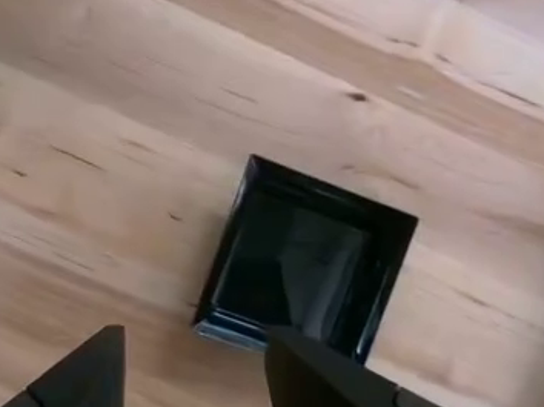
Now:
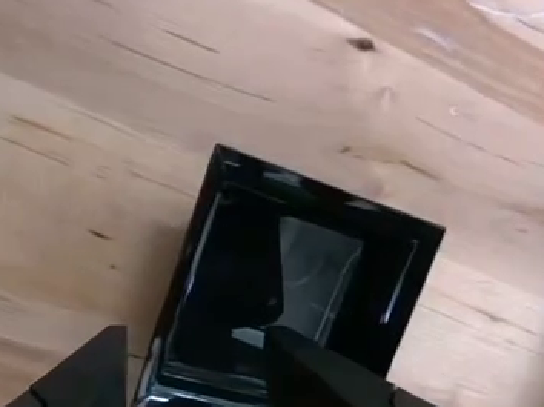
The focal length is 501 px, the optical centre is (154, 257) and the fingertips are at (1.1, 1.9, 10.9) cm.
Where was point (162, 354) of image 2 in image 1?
[211, 302]
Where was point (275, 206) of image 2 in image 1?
[294, 200]
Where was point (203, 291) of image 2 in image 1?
[241, 257]
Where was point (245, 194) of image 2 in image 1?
[272, 189]
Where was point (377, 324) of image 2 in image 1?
[372, 296]
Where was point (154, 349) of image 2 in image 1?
[204, 299]
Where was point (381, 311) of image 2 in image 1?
[376, 286]
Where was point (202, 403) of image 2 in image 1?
[240, 335]
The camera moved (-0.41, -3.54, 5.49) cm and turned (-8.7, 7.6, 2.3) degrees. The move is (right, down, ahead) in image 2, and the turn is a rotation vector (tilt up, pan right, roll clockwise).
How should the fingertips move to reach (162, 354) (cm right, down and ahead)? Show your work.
In image 1: (211, 302)
Lens distortion: small
With the camera's turn undone = (211, 302) rotated by (8.7, -7.6, -2.3) degrees = (144, 225)
Disparity in y = 225 − 354 = -129 px
Pixels from centre = 225 − 257 = -32 px
Depth = (focal length × move down − pixels from centre × move ahead) ÷ disparity = (501 × (-3.54) − (-32) × 5.49) ÷ (-129) = (-1773.54 − (-175.68)) ÷ (-129) = -1597.86 ÷ (-129) = 12.4 cm
Right of the camera = (x − centre x) × depth ÷ focal length = (162 − 154) × 12.4 ÷ 501 = 0.2 cm
Down from the camera = (y − centre y) × depth ÷ focal length = (354 − 257) × 12.4 ÷ 501 = 2.4 cm
Offset = (right, down, depth) − fingertips = (0.2, 2.4, 12.4) − (1.1, 1.9, 10.9) = (-0.9, 0.5, 1.5) cm
Between the fingers? maybe
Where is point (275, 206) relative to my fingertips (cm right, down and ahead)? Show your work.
In image 1: (294, 200)
Lens distortion: small
With the camera's turn undone = (294, 200) rotated by (8.7, -7.6, -2.3) degrees = (224, 119)
Disparity in y = 119 − 206 = -87 px
Pixels from centre = 119 − 257 = -138 px
Depth = (focal length × move down − pixels from centre × move ahead) ÷ disparity = (501 × (-3.54) − (-138) × 5.49) ÷ (-87) = (-1773.54 − (-757.62)) ÷ (-87) = -1015.92 ÷ (-87) = 11.7 cm
Right of the camera = (x − centre x) × depth ÷ focal length = (275 − 154) × 11.7 ÷ 501 = 2.8 cm
Down from the camera = (y − centre y) × depth ÷ focal length = (206 − 257) × 11.7 ÷ 501 = -1.2 cm
Offset = (right, down, depth) − fingertips = (2.8, -1.2, 11.7) − (1.1, 1.9, 10.9) = (1.7, -3.1, 0.8) cm
Between the fingers? no
